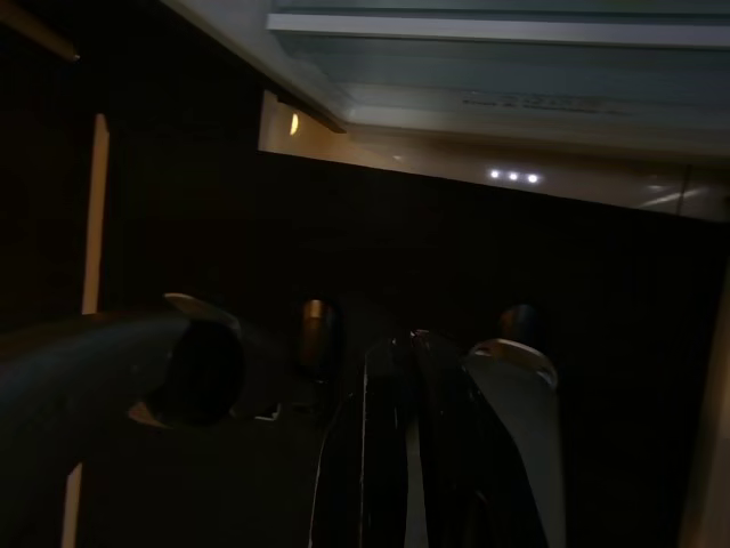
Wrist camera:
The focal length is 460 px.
Input: I'm wondering how far the spot at pixel x=400, y=373 is from the spot at pixel x=267, y=81. In millimetres, please.
Output: approx 379 millimetres
Input: What's the depth to the spot at pixel x=541, y=101 in millimetres?
Output: About 389 millimetres from the camera.
Input: What depth does the camera see the spot at pixel x=400, y=373 at in millimetres?
Output: Roughly 83 millimetres.
Input: What is the direct line distance between the spot at pixel x=405, y=106 and the spot at pixel x=472, y=101 in millimetres?
Output: 102 millimetres or so.
Input: Let me check the distance from the spot at pixel x=541, y=101 to the spot at pixel x=299, y=18. In millimetres, please.
Output: ~209 millimetres
